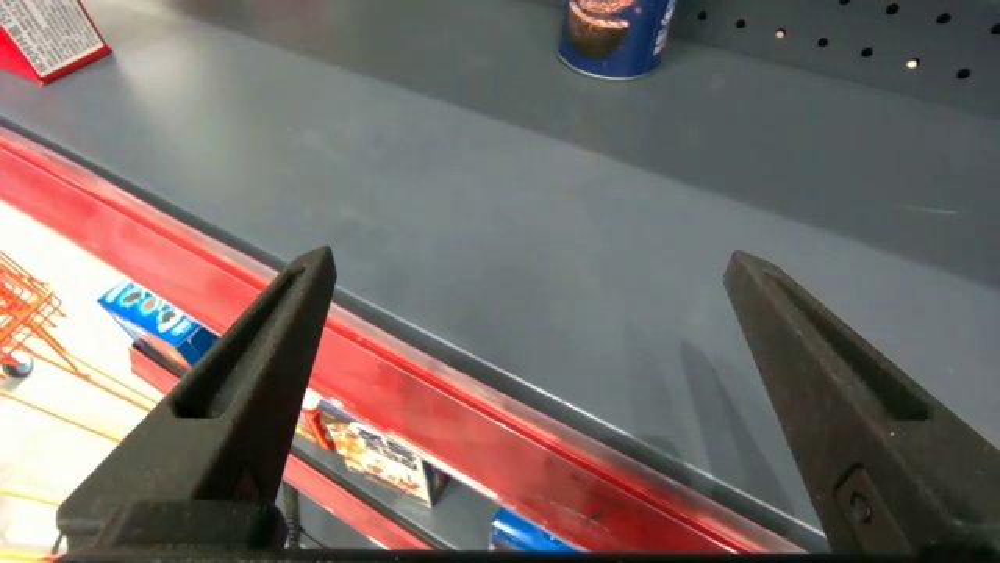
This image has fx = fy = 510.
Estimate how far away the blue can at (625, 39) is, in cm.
31.6
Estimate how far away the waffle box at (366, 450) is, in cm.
51.0
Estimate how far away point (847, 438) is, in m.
0.081
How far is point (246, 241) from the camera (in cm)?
23.1
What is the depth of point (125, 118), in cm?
27.7
